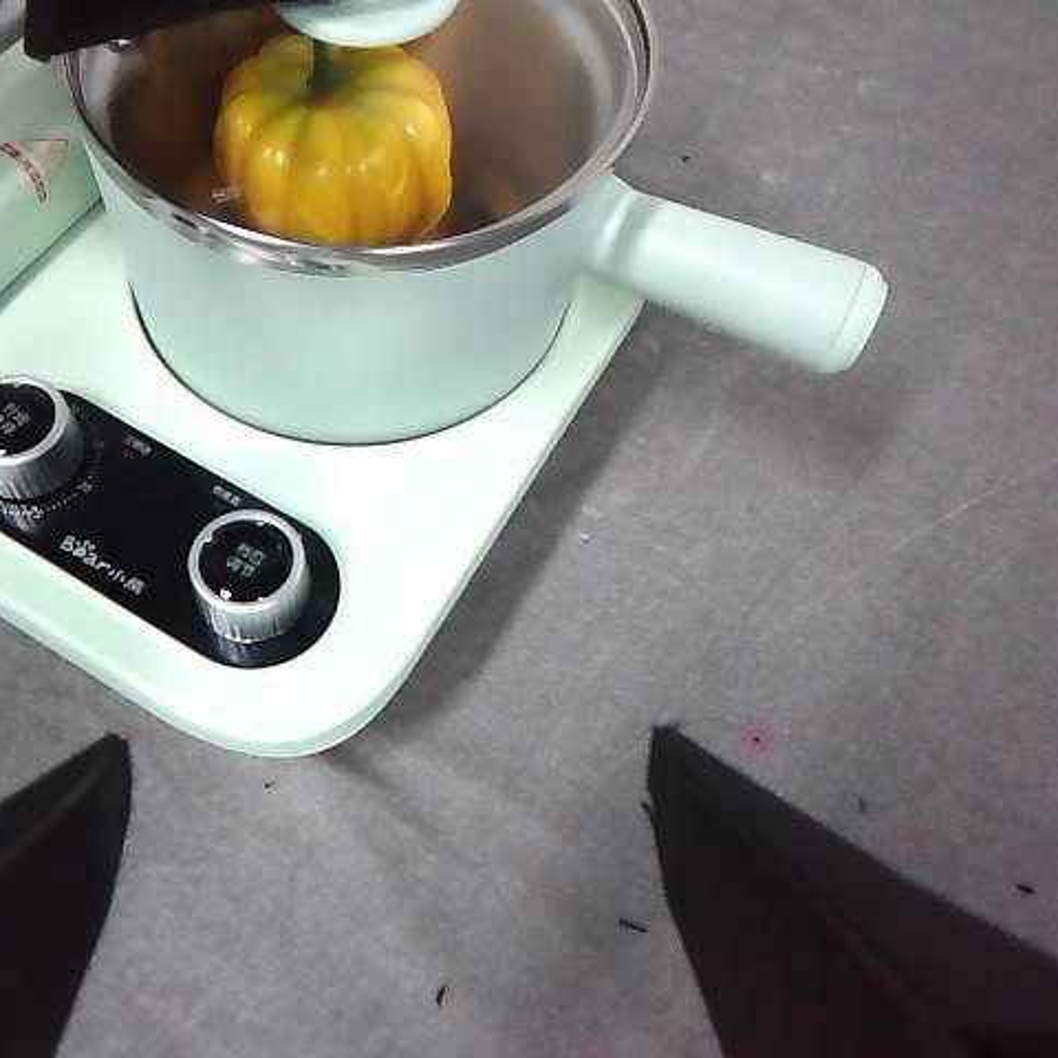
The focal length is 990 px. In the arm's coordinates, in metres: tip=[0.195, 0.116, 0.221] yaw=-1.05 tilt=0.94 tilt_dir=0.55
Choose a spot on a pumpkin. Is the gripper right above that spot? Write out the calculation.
Pumpkin: at (331, 135)
Where the gripper would land: (403, 994)
Gap right in the picture ~ -0.022 m
Gap up in the picture ~ 0.229 m
Picture right, in the arm's axes = (cos(yaw), sin(yaw)) = (cos(-1.05), sin(-1.05)) = (0.498, -0.867)
Picture up, in the arm's axes = (-sin(yaw), cos(yaw)) = (0.867, 0.498)
Move = gap right * picture right + gap up * picture up = -0.022 * (0.498, -0.867) + 0.229 * (0.867, 0.498) = (0.188, 0.133) m
Goal = tip + move = (0.195, 0.116) + (0.188, 0.133) = (0.383, 0.249) m
Length of the move = sqrt(0.188**2 + 0.133**2) = 0.230 m
Lined up (within 0.02 m)? 0.230 >= 0.02, so no
